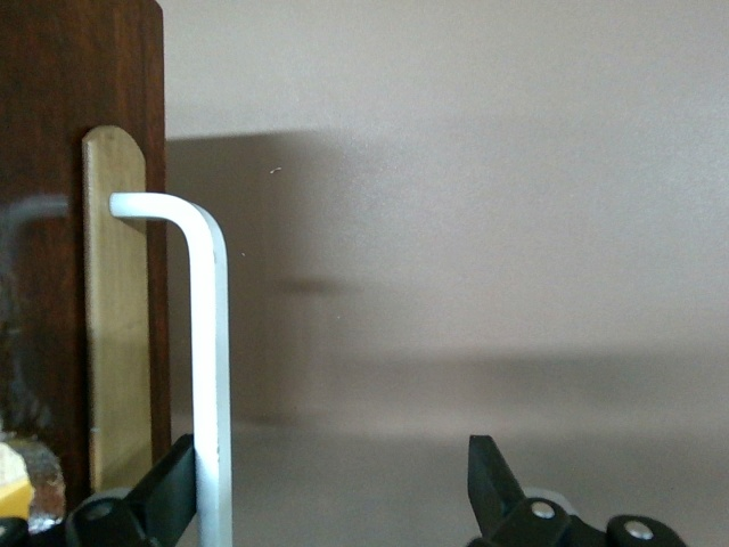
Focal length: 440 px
From where the camera stands, is pixel x=603, y=72 or the handle at x=211, y=342 closer?
1. the handle at x=211, y=342 2. pixel x=603, y=72
1

Which is farther from the spot the photo was taken from, pixel x=250, y=64 or pixel x=25, y=305?
1. pixel x=250, y=64 2. pixel x=25, y=305
1

Estimate how far from the lens pixel x=50, y=23 is.
1. 0.39 metres 2. 0.27 metres 3. 0.13 metres 4. 0.18 metres
3

Tell me how far it is between the handle at x=211, y=342 and pixel x=563, y=350.
1. 0.20 metres 2. 0.10 metres
1

How far back from the lens is pixel x=563, y=350?
1. 0.25 metres 2. 0.17 metres
1

I'm checking: pixel x=467, y=274 further than 0.11 metres from the camera?
1. No 2. Yes
2

